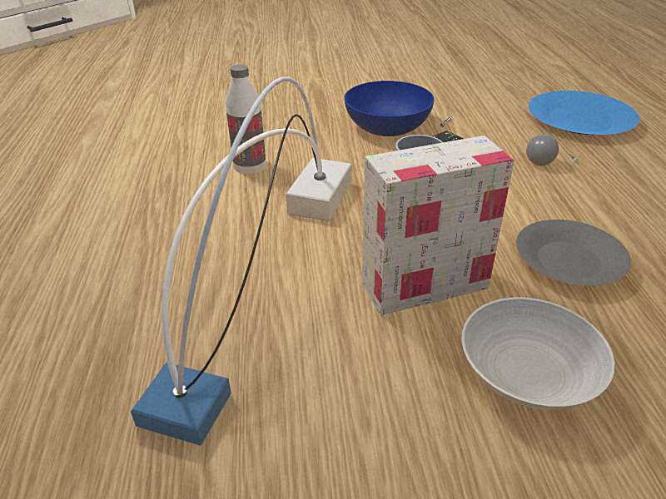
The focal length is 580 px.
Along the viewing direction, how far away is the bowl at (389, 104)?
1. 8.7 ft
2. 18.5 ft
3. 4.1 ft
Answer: 3
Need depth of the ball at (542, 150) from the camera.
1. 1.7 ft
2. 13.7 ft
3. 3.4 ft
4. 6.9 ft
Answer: 3
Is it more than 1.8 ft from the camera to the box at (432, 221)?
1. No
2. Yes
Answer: 2
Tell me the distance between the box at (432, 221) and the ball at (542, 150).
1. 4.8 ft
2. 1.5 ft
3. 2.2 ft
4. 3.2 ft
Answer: 2
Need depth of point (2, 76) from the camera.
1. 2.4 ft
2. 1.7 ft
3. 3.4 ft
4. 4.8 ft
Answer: 4
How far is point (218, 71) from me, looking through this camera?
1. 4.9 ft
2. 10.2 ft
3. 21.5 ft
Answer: 1
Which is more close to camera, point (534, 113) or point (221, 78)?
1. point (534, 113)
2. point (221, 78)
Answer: 1
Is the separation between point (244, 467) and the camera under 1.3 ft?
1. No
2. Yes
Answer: 1
